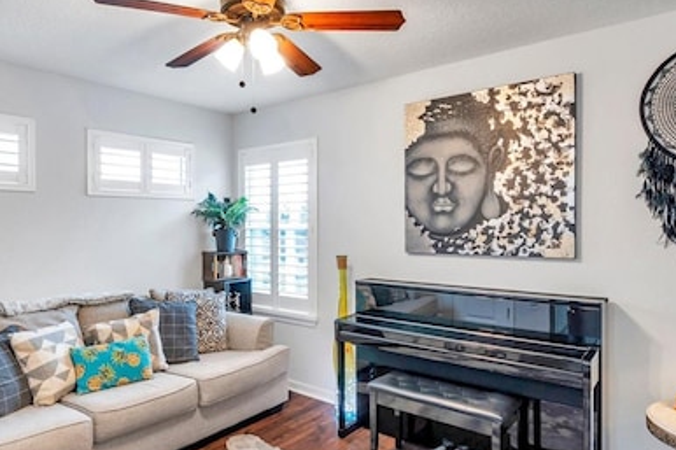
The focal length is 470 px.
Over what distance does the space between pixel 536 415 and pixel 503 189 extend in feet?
4.58

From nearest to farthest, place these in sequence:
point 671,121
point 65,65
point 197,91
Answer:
point 671,121 → point 65,65 → point 197,91

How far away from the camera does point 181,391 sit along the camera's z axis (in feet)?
9.46

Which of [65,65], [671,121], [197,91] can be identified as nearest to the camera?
[671,121]

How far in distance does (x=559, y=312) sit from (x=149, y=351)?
2.59m

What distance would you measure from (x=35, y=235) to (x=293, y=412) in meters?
2.39

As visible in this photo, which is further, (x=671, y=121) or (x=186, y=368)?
(x=186, y=368)

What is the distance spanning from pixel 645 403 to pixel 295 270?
2639 mm

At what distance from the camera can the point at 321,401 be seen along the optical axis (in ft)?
13.3

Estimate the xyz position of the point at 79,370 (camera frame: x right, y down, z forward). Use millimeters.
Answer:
(-1573, 881, 2741)

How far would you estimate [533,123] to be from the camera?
3106mm

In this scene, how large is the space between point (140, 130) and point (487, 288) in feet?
10.0

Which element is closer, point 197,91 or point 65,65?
point 65,65

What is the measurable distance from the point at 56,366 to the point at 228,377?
108 centimetres

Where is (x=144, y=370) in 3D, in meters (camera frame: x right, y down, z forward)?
(-1.26, 0.94, 2.95)

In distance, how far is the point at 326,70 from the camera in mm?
3491

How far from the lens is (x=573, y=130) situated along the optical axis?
2979mm

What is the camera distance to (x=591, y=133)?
295 centimetres

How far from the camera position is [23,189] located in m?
3.18

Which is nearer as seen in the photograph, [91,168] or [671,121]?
[671,121]

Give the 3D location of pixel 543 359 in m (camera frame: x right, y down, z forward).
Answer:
(1.09, 0.73, 2.68)

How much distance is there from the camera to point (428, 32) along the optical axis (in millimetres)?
2864

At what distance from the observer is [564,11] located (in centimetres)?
266
